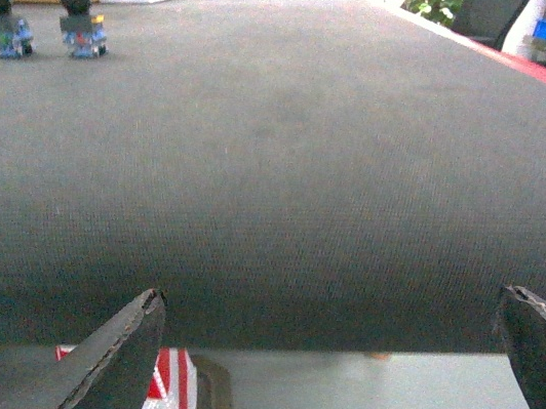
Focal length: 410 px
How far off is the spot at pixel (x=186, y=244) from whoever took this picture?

168 mm.

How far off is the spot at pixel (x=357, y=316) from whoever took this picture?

165 mm.

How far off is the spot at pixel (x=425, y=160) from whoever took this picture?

210 mm.

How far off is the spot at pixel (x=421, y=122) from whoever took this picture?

257 mm.

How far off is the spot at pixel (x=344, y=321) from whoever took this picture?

166 mm.

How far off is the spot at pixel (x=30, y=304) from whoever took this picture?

172 mm.

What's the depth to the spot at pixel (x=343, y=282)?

165 mm.

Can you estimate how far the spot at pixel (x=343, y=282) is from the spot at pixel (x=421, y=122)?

140 mm.

